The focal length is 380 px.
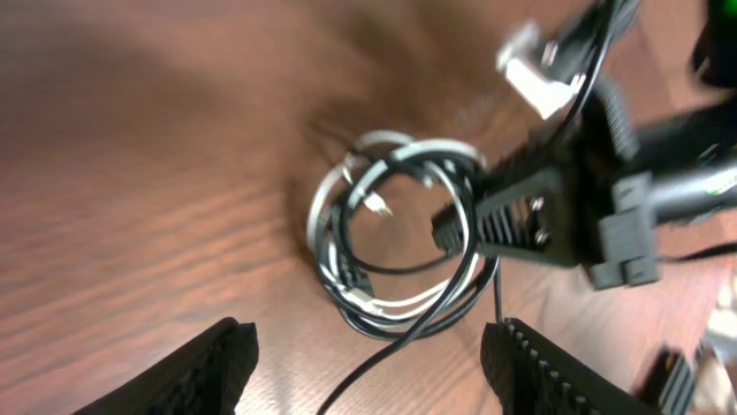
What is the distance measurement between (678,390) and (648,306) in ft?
0.360

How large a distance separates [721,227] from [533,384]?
900 millimetres

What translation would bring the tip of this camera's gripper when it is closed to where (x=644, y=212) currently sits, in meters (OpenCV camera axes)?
(0.121, -0.032, 0.067)

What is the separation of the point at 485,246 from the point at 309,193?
14.1 cm

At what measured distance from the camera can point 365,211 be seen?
317 mm

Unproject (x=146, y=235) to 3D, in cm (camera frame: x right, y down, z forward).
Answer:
(-14.1, 1.7, 23.3)

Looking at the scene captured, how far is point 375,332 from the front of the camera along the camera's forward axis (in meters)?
0.280

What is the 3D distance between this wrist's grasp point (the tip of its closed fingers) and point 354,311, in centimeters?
17.6

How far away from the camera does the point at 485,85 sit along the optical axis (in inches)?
16.65

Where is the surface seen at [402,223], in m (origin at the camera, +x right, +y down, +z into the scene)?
(0.028, 0.013, 0.335)

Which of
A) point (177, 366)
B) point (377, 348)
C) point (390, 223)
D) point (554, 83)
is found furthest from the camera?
point (390, 223)

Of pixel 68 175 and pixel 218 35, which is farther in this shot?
pixel 218 35

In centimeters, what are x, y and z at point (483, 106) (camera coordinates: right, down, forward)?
(12.4, -11.2, 41.5)

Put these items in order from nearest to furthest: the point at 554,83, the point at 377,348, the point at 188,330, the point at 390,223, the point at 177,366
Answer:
the point at 177,366
the point at 554,83
the point at 188,330
the point at 377,348
the point at 390,223

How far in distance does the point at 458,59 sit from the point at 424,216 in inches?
7.31

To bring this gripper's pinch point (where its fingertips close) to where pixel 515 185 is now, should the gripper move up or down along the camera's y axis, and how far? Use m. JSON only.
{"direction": "up", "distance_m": 0.046}

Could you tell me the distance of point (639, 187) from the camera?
159mm

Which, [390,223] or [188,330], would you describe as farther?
[390,223]

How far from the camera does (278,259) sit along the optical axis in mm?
273

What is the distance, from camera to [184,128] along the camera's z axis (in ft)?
0.835

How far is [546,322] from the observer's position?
1.355 feet

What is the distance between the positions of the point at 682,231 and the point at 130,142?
2.576 feet

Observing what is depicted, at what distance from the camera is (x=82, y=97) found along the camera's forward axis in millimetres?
228

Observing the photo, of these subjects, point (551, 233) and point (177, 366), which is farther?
point (551, 233)

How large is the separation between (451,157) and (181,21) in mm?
215

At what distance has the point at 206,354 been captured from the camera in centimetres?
7.7

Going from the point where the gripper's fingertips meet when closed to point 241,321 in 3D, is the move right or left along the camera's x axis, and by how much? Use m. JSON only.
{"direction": "left", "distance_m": 0.087}
